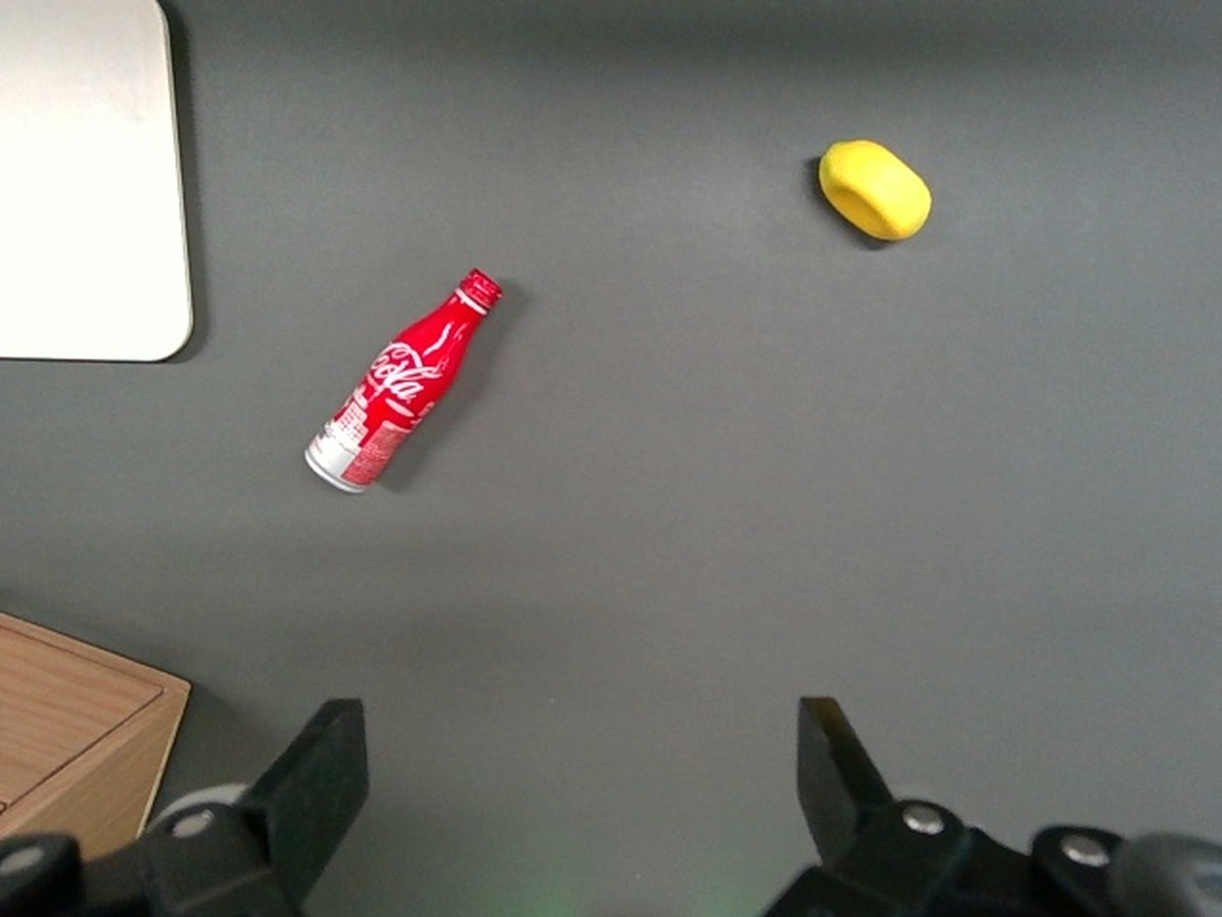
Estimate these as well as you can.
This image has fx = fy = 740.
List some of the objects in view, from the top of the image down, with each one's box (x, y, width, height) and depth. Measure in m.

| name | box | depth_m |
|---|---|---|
| silver laptop | [0, 0, 191, 361] | 0.545 |
| yellow lemon | [819, 139, 113, 102] | 0.498 |
| red coca-cola bottle | [306, 269, 196, 224] | 0.516 |
| wooden box | [0, 613, 189, 245] | 0.506 |

